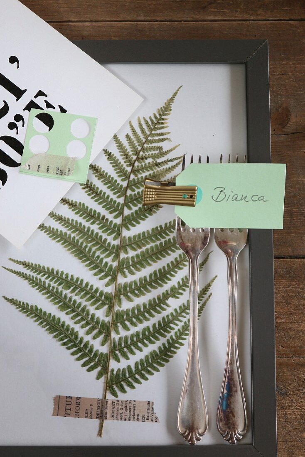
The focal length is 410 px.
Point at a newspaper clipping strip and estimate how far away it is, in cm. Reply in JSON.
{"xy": [104, 409], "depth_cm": 29.4}
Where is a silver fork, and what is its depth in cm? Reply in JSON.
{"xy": [191, 377], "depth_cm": 28.9}
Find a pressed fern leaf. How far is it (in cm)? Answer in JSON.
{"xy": [117, 266], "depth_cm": 30.6}
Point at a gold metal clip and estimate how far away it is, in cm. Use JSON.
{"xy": [168, 193], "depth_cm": 29.8}
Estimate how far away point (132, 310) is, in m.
0.302
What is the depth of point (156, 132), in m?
0.312
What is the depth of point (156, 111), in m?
0.314
